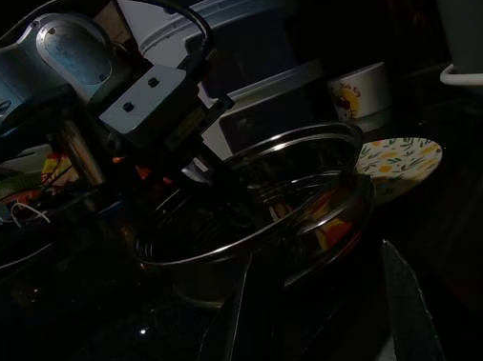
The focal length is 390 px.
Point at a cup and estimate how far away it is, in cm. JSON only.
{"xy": [361, 93], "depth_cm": 51.4}
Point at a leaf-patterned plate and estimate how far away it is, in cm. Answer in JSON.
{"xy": [397, 162], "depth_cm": 37.8}
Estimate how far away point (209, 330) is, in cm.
7.5
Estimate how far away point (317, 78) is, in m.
0.521
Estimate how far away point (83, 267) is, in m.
0.428
